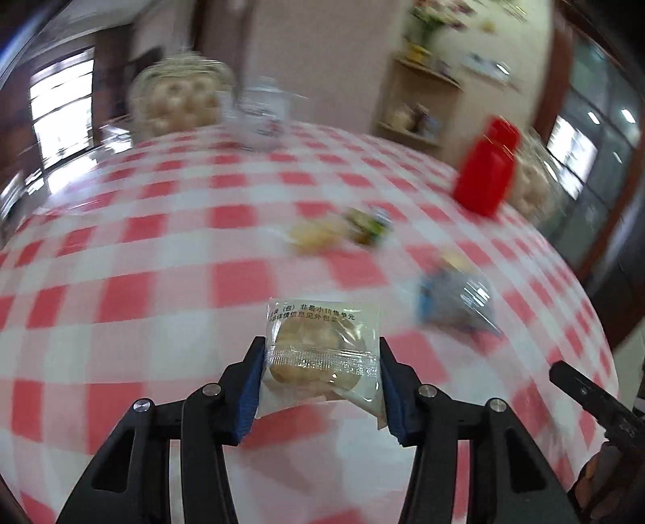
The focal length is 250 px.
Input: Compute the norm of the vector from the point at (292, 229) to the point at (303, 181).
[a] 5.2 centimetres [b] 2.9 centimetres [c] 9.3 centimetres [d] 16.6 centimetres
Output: [d]
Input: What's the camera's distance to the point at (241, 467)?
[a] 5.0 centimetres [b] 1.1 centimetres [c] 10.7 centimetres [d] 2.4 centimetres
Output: [c]
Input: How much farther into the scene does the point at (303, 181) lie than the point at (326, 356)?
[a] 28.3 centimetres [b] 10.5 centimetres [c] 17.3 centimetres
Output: [a]
